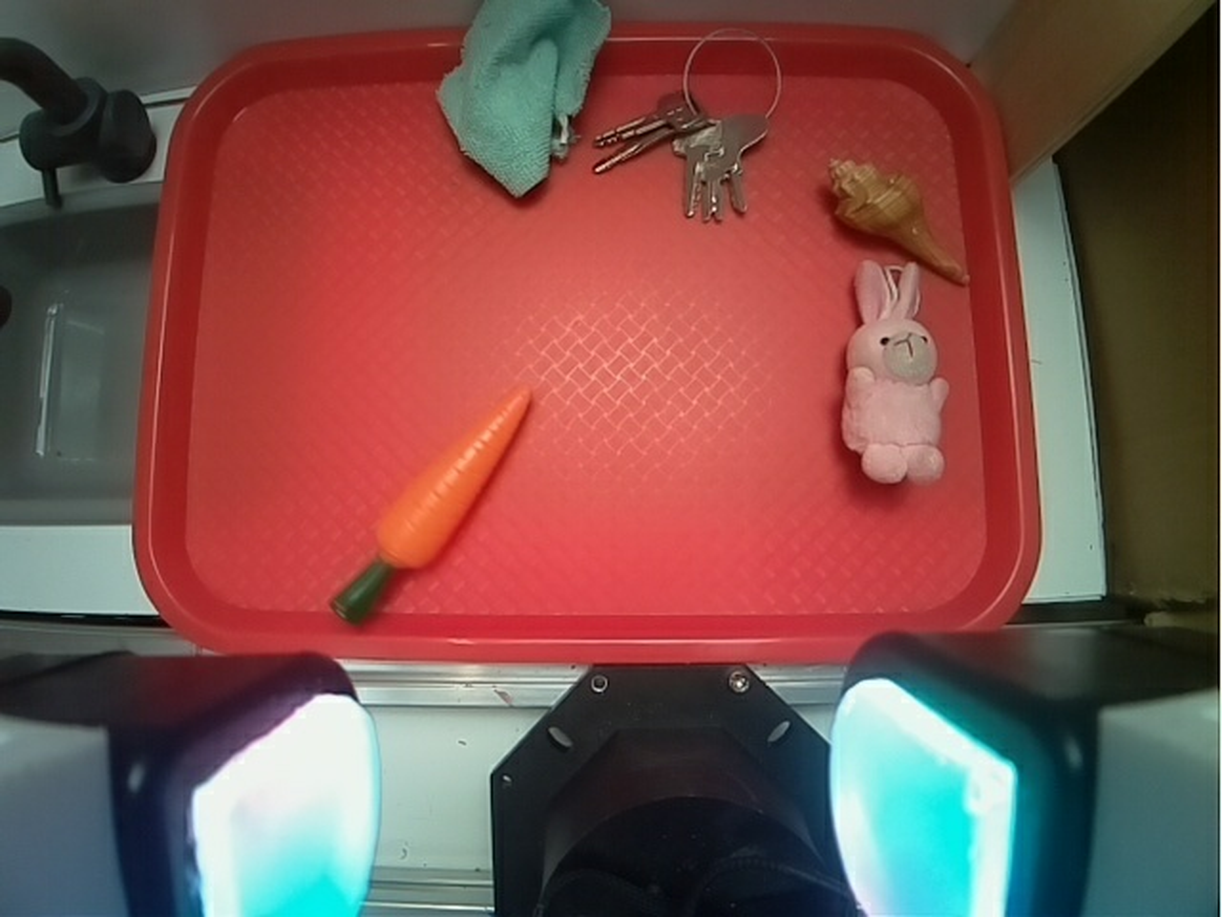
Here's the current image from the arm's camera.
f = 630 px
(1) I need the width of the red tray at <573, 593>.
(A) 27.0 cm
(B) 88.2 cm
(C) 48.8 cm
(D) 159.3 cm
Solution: A
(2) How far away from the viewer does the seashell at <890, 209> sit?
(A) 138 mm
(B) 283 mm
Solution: B
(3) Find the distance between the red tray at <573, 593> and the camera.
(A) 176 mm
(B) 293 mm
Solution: B
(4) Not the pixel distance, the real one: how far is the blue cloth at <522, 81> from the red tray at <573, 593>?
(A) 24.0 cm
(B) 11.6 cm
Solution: A
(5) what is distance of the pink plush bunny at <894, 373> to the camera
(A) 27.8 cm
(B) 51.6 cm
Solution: A
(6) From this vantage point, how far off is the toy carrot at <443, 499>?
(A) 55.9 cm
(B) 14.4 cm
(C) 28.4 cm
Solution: C
